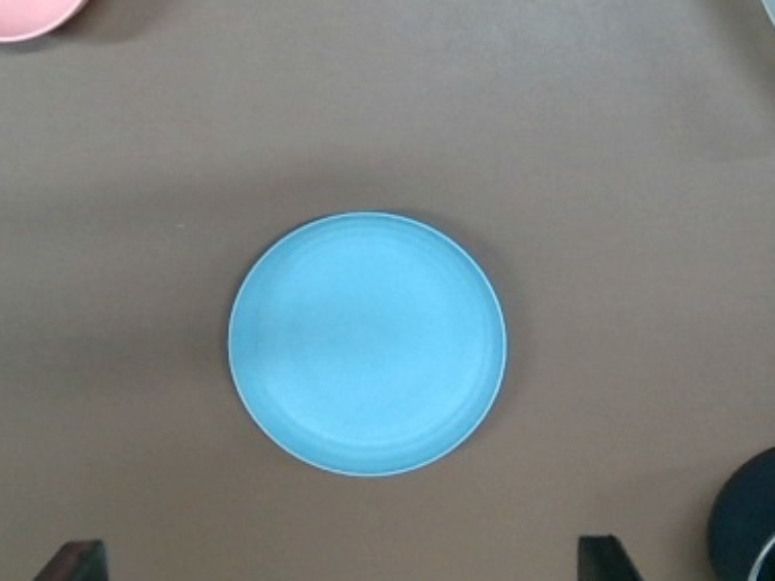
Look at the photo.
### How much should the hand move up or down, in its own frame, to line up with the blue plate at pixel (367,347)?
down: 0.056 m

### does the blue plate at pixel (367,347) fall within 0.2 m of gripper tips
no

